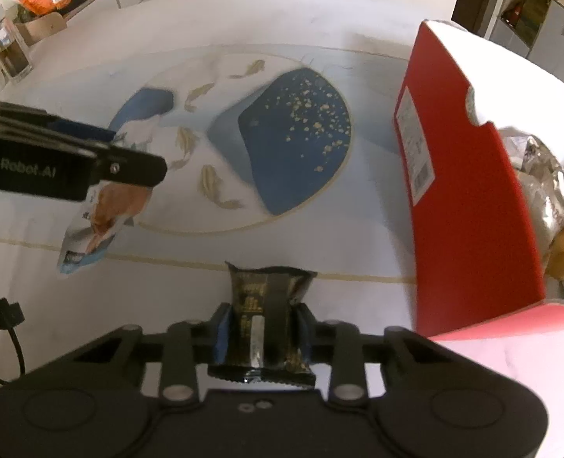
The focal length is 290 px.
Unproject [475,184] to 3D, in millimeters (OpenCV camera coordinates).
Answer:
(98, -23, 121)

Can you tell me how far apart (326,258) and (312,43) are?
288mm

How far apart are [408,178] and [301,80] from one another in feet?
0.508

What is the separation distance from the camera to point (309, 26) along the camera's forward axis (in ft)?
1.129

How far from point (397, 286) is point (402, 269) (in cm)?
1.3

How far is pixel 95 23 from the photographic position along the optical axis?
0.433m

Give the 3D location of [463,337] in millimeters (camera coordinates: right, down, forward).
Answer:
(118, 69, 150)

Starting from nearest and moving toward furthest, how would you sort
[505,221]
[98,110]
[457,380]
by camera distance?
1. [457,380]
2. [505,221]
3. [98,110]

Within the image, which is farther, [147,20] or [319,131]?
[147,20]

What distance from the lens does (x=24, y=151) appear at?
0.064 m

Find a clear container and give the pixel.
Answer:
[13,53]

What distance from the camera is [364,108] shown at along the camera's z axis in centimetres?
26.0

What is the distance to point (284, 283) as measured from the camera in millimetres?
144

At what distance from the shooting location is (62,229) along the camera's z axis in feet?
0.657

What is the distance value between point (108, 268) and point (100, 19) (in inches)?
25.79

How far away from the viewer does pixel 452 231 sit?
0.143 meters

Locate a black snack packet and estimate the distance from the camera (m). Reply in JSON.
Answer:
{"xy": [267, 310], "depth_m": 0.131}

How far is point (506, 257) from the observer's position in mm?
93
